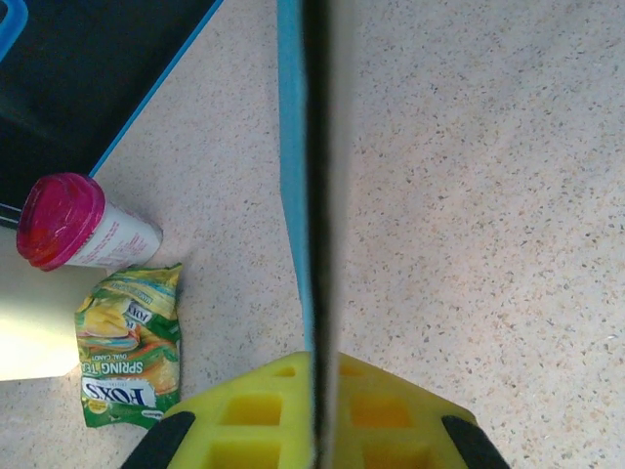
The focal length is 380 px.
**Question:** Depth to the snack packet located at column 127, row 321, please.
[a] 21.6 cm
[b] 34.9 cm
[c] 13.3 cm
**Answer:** b

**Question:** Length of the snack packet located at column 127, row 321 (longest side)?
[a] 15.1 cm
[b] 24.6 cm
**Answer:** a

